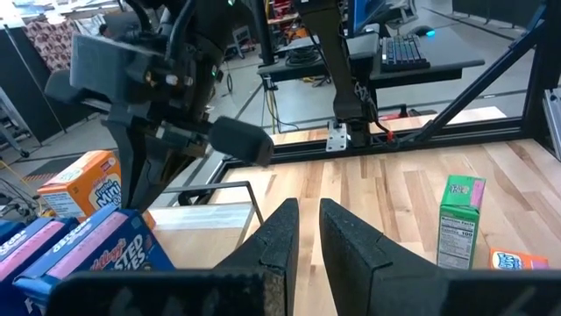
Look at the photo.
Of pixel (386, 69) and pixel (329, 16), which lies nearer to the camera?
pixel (329, 16)

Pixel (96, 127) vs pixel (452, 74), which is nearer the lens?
pixel (452, 74)

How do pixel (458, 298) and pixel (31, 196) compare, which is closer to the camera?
pixel (458, 298)

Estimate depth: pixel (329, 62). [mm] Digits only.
546

